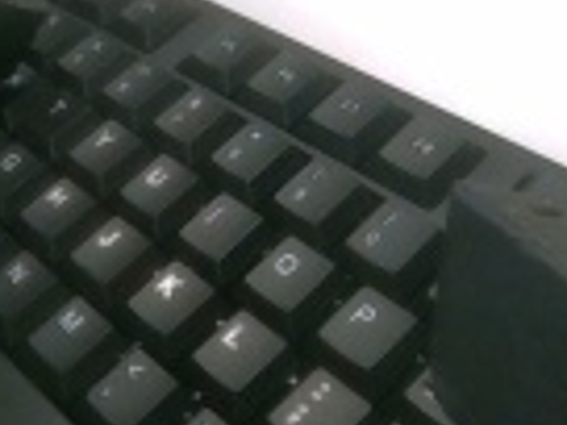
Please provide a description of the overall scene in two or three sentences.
The photo is a blurry close-up of a black computer keyboard, seen at an angle, with pale lettering on its keys. Dark shapes, which appear to be gripper fingers, intrude at the right edge and the upper left corner. A plain white area is visible at the upper right.
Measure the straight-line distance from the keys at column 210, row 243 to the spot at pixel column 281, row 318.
22 mm
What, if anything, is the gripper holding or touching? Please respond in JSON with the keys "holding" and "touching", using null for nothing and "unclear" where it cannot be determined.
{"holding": null, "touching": "unclear"}
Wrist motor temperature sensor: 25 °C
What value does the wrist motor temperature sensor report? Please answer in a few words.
25 °C
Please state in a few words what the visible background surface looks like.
A plain white background
